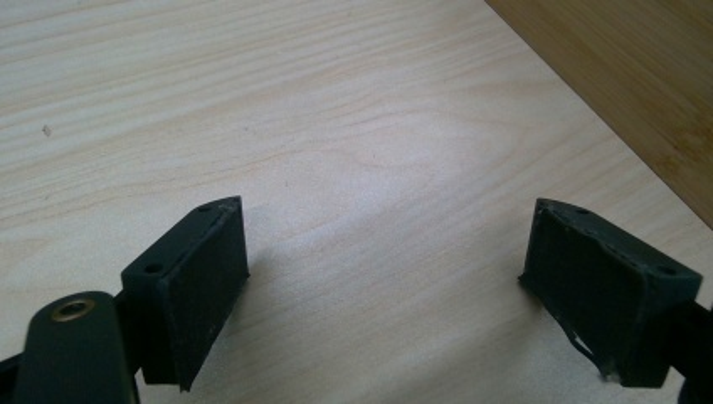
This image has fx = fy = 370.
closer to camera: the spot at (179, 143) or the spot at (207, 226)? Comparing the spot at (179, 143) with the spot at (207, 226), the nearer to the camera is the spot at (207, 226).
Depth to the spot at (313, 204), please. The picture puts the spot at (313, 204) at a depth of 0.112 m.
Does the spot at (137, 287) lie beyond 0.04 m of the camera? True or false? True.
